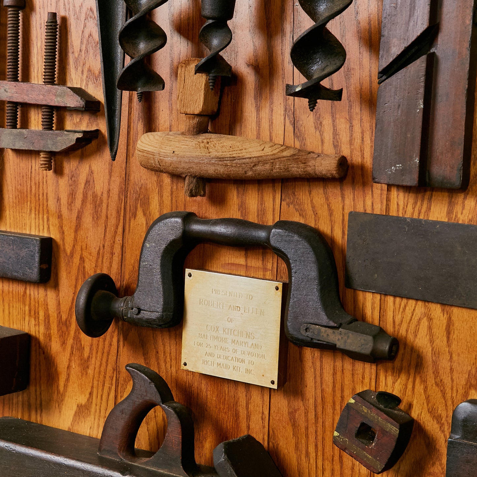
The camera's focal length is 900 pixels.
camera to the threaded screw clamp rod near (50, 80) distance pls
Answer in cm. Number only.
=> 99.9
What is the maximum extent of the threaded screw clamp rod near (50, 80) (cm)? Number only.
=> 17.5
